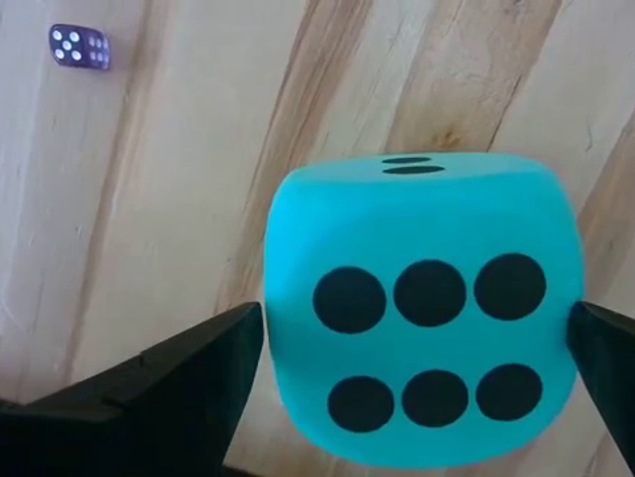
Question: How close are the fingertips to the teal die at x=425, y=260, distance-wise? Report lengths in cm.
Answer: 2.0

